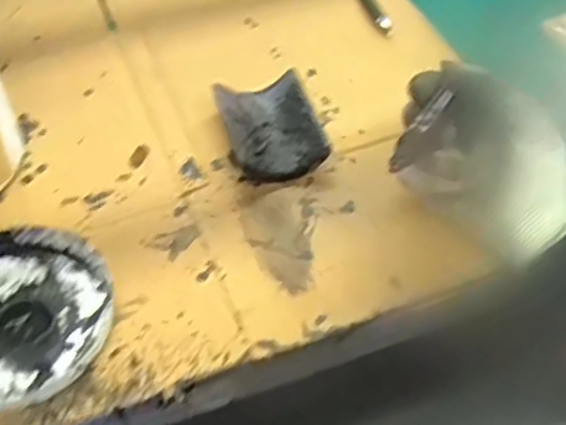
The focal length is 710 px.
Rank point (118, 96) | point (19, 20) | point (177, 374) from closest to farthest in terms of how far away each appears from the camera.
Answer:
point (177, 374) → point (118, 96) → point (19, 20)

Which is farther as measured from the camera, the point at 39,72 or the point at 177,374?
the point at 39,72

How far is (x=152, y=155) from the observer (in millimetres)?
507

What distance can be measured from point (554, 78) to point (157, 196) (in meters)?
0.662

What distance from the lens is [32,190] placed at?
489 millimetres

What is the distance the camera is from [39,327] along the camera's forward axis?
1.275 ft

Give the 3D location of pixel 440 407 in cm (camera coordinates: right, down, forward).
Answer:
(17.4, 21.5, 78.6)

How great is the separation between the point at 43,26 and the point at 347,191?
0.320 meters

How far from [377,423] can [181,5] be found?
0.495 metres

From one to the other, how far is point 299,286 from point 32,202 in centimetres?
19.5

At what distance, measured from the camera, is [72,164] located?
50.5 cm

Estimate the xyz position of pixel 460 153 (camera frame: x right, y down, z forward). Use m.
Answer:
(0.105, -0.035, 0.419)

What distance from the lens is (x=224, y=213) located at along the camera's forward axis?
18.72 inches

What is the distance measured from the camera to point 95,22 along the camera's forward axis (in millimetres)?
623

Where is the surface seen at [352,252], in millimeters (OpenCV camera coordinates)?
(44, 25, 446)

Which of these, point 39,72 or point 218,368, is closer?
point 218,368

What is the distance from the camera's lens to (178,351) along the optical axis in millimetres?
402

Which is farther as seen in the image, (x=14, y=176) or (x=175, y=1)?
(x=175, y=1)

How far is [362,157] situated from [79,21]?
0.974 ft

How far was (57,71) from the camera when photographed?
0.575m

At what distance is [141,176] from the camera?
49.4 cm

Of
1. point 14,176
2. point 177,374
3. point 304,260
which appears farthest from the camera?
point 14,176

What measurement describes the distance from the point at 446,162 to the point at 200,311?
172mm
